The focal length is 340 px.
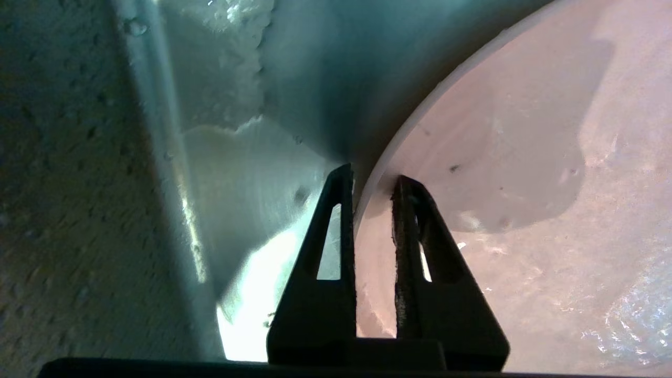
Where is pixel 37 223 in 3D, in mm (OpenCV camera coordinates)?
(-73, 7, 81)

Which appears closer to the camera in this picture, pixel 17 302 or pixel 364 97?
pixel 17 302

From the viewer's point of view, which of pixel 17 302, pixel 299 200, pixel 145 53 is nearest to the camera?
pixel 17 302

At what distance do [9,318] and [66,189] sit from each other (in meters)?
0.03

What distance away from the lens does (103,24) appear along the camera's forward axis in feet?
0.31

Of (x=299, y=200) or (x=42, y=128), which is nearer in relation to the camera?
(x=42, y=128)

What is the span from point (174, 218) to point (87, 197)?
0.121 ft

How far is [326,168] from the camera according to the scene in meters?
0.13

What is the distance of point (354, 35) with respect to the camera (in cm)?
10.9

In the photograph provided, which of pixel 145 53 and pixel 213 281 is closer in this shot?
pixel 145 53

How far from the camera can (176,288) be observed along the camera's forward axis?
0.14 metres

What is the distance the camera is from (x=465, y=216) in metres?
0.14

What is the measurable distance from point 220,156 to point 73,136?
0.144ft

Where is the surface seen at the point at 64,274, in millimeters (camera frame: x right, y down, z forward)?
(-74, 22, 90)

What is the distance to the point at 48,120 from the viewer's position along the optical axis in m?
0.08

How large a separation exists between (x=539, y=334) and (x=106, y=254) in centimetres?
18.4

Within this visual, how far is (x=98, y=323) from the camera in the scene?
4.11 inches

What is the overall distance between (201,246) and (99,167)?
0.174 ft

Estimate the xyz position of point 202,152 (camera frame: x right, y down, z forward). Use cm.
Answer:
(-4.9, -1.4, 12.2)

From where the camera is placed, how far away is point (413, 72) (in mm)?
118

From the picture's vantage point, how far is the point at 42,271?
0.275ft

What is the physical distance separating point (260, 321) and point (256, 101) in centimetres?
11.0

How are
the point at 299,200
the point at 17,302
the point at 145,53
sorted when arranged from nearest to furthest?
1. the point at 17,302
2. the point at 145,53
3. the point at 299,200
